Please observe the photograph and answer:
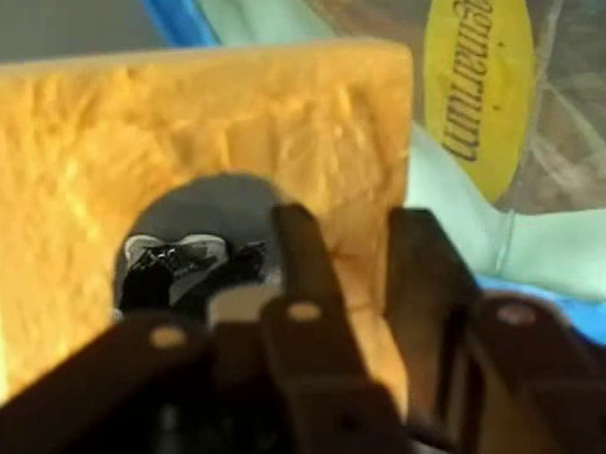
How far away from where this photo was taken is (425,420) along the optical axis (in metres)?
0.146

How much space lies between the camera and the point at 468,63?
0.365 metres

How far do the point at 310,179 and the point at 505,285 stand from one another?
6.29 inches

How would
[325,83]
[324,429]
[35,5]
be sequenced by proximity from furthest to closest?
[35,5]
[325,83]
[324,429]

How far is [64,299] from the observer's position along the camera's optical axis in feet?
0.537

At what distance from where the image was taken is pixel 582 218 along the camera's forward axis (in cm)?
31.2

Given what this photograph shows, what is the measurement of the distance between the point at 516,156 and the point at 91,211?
0.216m

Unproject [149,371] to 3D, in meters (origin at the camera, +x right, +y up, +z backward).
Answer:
(-0.018, -0.017, -0.110)

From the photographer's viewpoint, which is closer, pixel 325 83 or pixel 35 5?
pixel 325 83

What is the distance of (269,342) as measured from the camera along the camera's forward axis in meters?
0.122

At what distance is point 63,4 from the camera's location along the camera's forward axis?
1.808 meters

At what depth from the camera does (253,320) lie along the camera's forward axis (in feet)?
0.444

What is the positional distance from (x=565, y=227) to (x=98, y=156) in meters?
0.195

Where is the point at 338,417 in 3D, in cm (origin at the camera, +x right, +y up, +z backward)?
(0.3, -2.0, -9.9)

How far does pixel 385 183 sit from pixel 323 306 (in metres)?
0.052

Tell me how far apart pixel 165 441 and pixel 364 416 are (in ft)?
0.099

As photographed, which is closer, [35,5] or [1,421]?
[1,421]

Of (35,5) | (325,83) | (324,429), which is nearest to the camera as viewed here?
(324,429)

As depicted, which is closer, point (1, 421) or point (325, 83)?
point (1, 421)

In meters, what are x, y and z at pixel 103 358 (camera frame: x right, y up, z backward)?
(-0.024, -0.016, -0.112)

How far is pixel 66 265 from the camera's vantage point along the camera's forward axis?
162 millimetres

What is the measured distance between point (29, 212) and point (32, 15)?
1.812m

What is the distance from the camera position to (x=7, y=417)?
10.0cm
